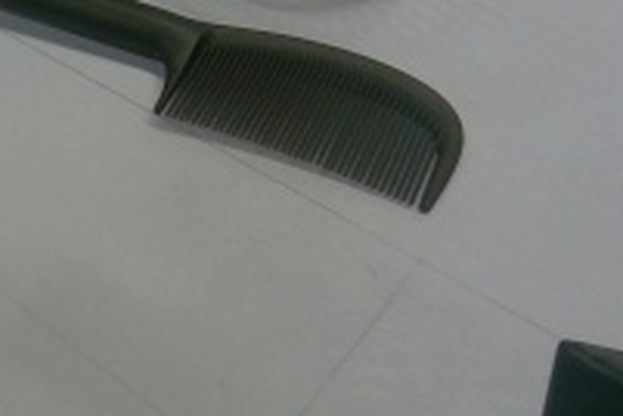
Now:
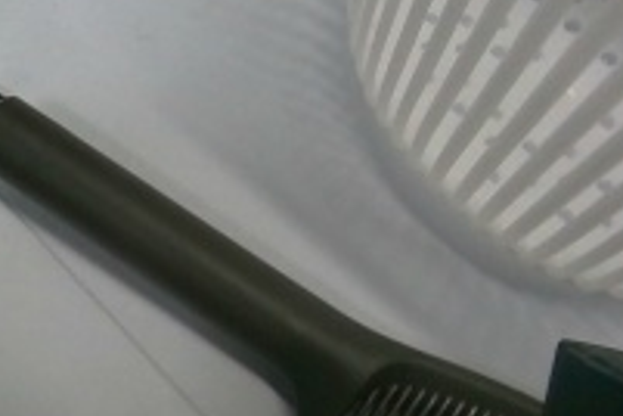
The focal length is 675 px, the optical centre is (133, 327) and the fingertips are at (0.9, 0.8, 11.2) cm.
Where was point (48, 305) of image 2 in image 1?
[17, 62]
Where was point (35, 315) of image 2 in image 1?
[10, 68]
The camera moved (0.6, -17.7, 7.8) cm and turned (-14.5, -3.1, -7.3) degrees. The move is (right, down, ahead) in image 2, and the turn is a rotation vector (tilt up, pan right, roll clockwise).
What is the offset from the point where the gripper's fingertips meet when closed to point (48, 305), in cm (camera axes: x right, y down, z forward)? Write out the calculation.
In image 1: (17, 62)
Lens distortion: small
With the camera's turn undone = (17, 62) rotated by (14.5, 3.1, 7.3) degrees = (91, -172)
Parallax in y = -172 - 305 = -477 px
Pixels from centre = -172 - 327 = -499 px
Depth = (focal length * move down - pixels from centre * move ahead) / parallax = (675 * (-17.7) - (-499) * 7.8) / (-477) = (-11947.5 - (-3892.2)) / (-477) = -8055.3 / (-477) = 16.9 cm
Right of the camera = (x - centre x) * depth / focal length = (48 - 133) * 16.9 / 675 = -2.1 cm
Down from the camera = (y - centre y) * depth / focal length = (305 - 327) * 16.9 / 675 = -0.6 cm
Offset = (right, down, depth) - fingertips = (-2.1, -0.6, 16.9) - (0.9, 0.8, 11.2) = (-3.0, -1.4, 5.7) cm
Between the fingers? no
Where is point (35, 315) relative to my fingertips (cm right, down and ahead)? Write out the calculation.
In image 1: (10, 68)
Lens distortion: small
With the camera's turn undone = (10, 68) rotated by (14.5, 3.1, 7.3) degrees = (83, -165)
Parallax in y = -165 - 315 = -480 px
Pixels from centre = -165 - 327 = -492 px
Depth = (focal length * move down - pixels from centre * move ahead) / parallax = (675 * (-17.7) - (-492) * 7.8) / (-480) = (-11947.5 - (-3837.6)) / (-480) = -8109.9 / (-480) = 16.9 cm
Right of the camera = (x - centre x) * depth / focal length = (35 - 133) * 16.9 / 675 = -2.5 cm
Down from the camera = (y - centre y) * depth / focal length = (315 - 327) * 16.9 / 675 = -0.3 cm
Offset = (right, down, depth) - fingertips = (-2.5, -0.3, 16.9) - (0.9, 0.8, 11.2) = (-3.4, -1.1, 5.7) cm
Between the fingers? no
